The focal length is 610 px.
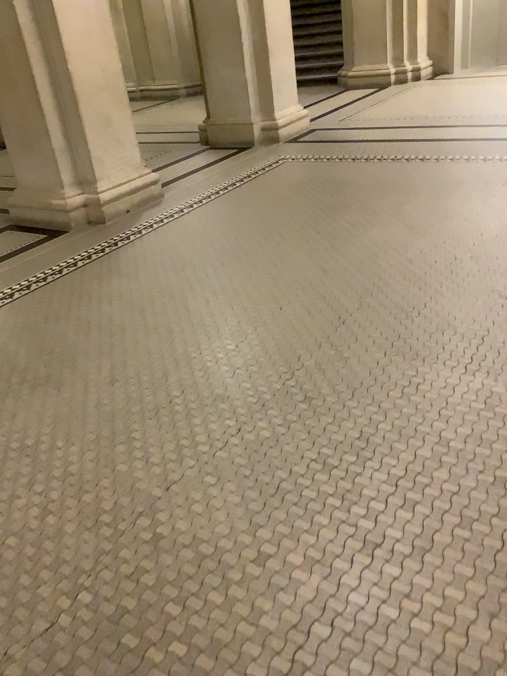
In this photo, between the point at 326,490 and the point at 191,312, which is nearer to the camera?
the point at 326,490

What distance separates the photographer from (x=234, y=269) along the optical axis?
11.7 feet

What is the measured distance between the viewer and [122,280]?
3637 millimetres

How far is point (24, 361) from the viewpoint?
2.87m

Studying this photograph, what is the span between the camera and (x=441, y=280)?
10.0 feet

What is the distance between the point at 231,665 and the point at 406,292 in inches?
80.2

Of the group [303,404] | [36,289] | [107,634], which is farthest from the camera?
[36,289]

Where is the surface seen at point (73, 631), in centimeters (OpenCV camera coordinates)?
(-45, 73, 153)

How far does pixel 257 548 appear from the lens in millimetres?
1688

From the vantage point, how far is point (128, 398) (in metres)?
2.46

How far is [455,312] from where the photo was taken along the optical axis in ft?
8.97

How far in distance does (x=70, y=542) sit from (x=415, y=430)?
115 centimetres

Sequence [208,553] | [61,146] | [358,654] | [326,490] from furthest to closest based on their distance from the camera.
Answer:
[61,146]
[326,490]
[208,553]
[358,654]

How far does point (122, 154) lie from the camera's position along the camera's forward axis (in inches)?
192

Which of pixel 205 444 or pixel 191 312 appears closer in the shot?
pixel 205 444

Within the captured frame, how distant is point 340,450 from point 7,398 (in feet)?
4.79

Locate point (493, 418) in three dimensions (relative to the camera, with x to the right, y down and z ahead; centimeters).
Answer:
(80, 27, 203)

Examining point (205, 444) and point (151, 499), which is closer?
point (151, 499)

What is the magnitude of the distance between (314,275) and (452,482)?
1.73 m

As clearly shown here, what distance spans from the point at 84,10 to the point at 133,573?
3987 mm

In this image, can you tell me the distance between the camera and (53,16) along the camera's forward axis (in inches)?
164

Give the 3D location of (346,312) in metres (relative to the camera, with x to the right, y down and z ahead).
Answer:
(0.44, -0.12, 2.89)

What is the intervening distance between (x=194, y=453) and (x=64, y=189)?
3298mm
